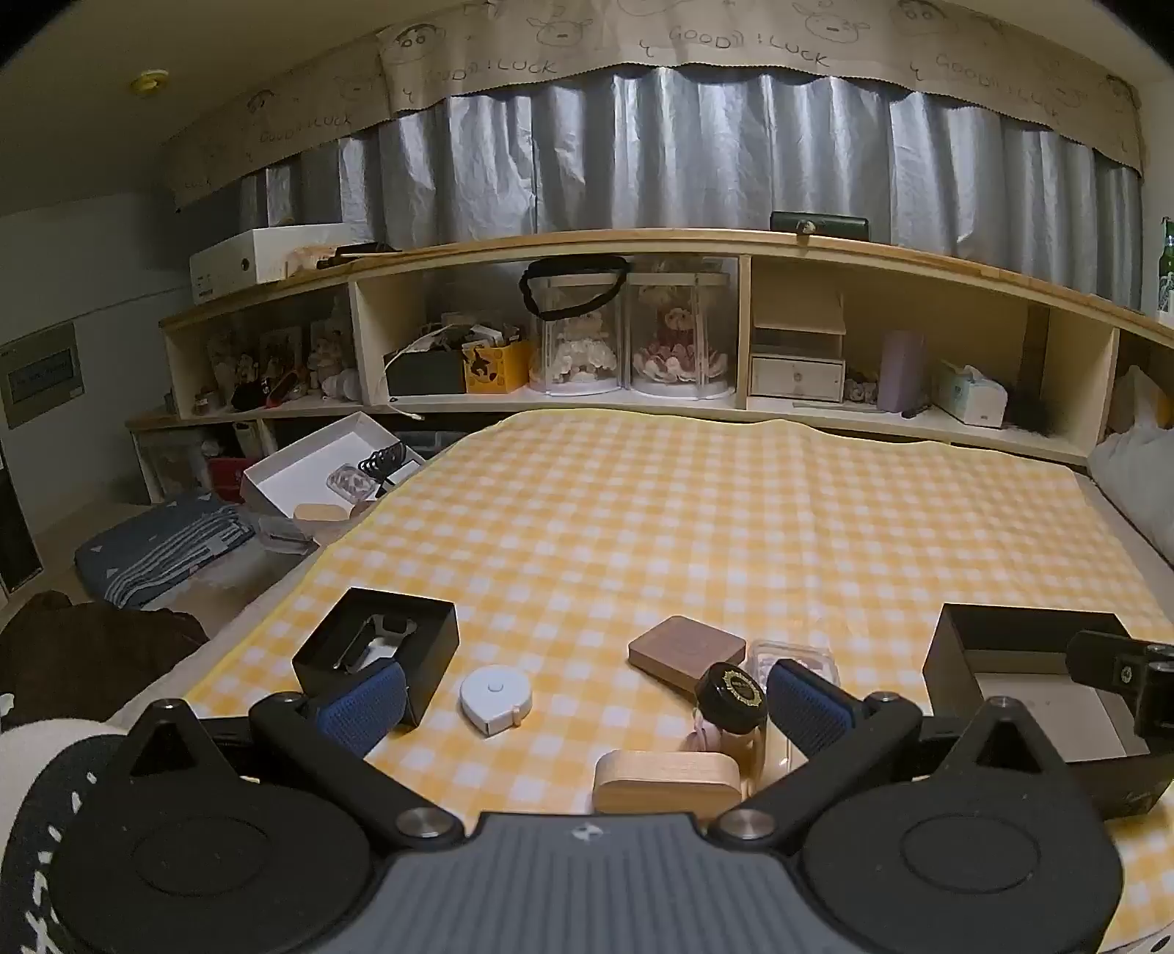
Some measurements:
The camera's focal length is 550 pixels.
If an outpainting tool extended the scene outward past the black-lidded jar, away from the white tape measure, which border would grow, left or right?

right

Between the black-lidded jar and the white tape measure, which would max() with key set to pixel x return, the white tape measure or the black-lidded jar?

the black-lidded jar

